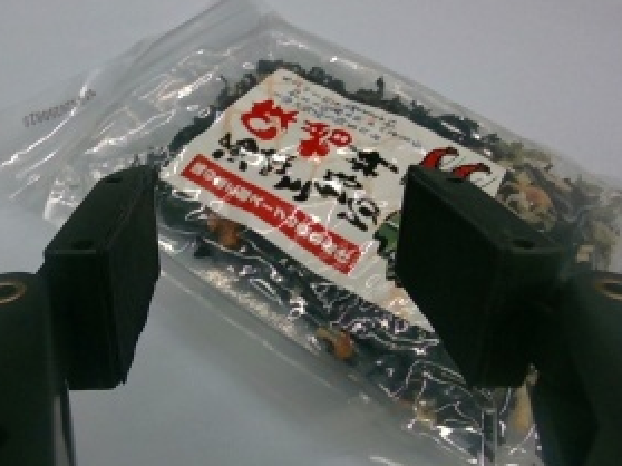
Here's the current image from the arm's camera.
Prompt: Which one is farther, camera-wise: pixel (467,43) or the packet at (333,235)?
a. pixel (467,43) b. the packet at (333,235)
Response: a

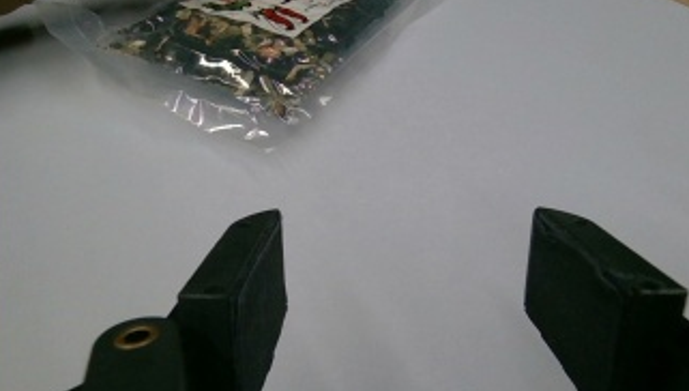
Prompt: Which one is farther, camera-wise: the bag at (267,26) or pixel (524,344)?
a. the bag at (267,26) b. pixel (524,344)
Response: a

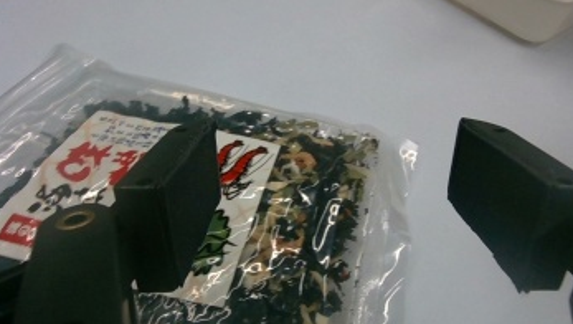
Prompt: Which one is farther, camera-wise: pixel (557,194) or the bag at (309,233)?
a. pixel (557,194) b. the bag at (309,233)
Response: b

